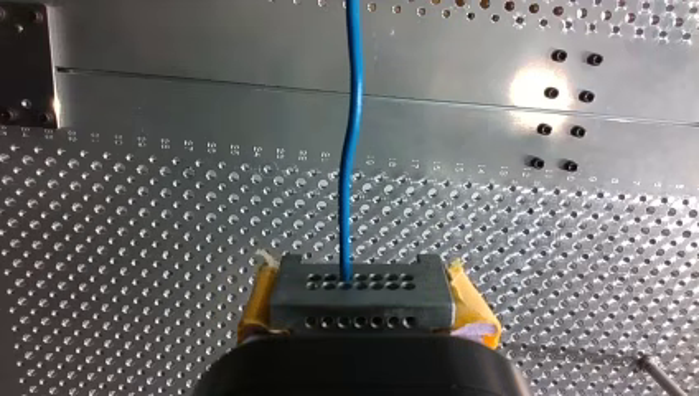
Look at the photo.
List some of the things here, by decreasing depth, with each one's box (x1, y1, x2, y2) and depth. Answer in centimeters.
- black screw: [0, 109, 18, 124], 42.0 cm
- black metal plate: [0, 3, 56, 127], 41.4 cm
- black screw: [587, 53, 603, 66], 40.9 cm

